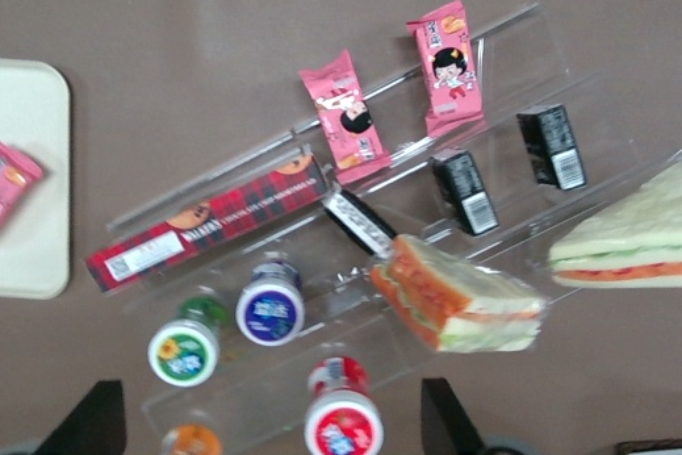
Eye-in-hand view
In this photo, the way the pink snack packet at (360,155) must go, left or right, to reach the sandwich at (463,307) is right.
Vertical direction in the photo, the glossy pink packet at (442,32) to the pink snack packet at (360,155): down.
Pushing the glossy pink packet at (442,32) to the sandwich moves it, in depth from the camera, closer
